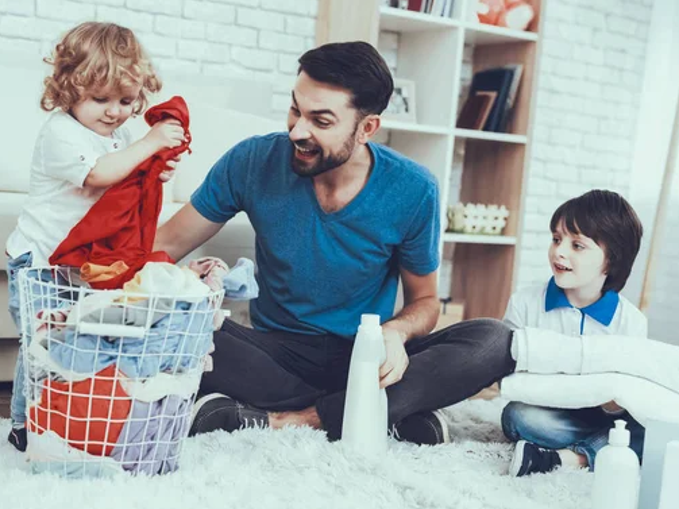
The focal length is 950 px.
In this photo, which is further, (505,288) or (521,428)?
(505,288)

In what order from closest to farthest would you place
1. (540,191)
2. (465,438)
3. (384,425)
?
(384,425) → (465,438) → (540,191)

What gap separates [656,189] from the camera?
4255mm

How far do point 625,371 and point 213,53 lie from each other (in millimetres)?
1967

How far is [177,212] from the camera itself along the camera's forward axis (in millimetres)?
2094

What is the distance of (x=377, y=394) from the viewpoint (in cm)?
171

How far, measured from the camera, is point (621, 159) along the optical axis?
14.1 ft

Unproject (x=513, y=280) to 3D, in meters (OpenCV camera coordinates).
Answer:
(0.65, 0.10, 3.58)

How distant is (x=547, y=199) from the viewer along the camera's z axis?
4.09 m

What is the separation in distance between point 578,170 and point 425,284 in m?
2.32

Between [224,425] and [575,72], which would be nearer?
[224,425]

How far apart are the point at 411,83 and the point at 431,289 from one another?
1612 millimetres

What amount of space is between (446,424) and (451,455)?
4.8 inches

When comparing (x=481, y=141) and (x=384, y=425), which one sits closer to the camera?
(x=384, y=425)

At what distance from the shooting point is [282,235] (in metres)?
1.98

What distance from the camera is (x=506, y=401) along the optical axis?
244cm

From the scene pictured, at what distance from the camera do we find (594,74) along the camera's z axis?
413 centimetres

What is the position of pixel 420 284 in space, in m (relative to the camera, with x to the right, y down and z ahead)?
(0.17, 0.06, 2.04)

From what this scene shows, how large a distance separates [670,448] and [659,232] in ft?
7.30

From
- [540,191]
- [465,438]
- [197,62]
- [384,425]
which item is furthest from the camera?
[540,191]

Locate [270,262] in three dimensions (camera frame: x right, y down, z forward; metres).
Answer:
(-0.15, 0.02, 2.03)

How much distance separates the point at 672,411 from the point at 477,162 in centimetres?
213

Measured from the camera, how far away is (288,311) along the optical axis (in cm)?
201
